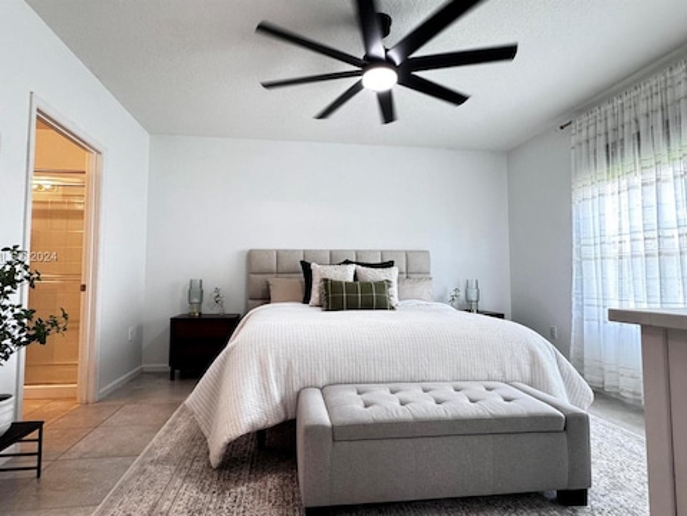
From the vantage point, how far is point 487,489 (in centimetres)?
163

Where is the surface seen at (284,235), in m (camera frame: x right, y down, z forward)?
(-0.68, -0.25, 4.34)

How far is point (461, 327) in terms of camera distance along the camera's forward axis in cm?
227

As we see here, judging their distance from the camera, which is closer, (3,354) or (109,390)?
(3,354)

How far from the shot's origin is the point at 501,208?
485cm

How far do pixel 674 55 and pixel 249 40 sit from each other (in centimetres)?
292

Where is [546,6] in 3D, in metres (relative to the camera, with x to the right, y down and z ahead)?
(1.16, -1.44, 2.24)

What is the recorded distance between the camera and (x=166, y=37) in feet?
8.13

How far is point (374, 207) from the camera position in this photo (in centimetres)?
457

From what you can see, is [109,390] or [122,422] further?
[109,390]

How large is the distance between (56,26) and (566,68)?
3518mm

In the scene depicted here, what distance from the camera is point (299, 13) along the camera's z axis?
2.28 m

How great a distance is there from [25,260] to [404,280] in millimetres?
3231

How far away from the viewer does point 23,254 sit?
6.89 feet

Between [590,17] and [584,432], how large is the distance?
2.32 m

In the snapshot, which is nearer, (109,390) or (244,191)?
(109,390)

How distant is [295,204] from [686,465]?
13.2 feet

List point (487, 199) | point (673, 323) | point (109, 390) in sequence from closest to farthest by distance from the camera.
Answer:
point (673, 323) < point (109, 390) < point (487, 199)

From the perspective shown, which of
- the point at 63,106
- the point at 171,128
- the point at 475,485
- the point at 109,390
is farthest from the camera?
the point at 171,128

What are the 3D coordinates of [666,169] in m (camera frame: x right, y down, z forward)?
(2.30, -0.63, 2.82)

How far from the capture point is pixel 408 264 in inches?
176

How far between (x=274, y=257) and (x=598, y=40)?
326cm

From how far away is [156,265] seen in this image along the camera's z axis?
4.12m
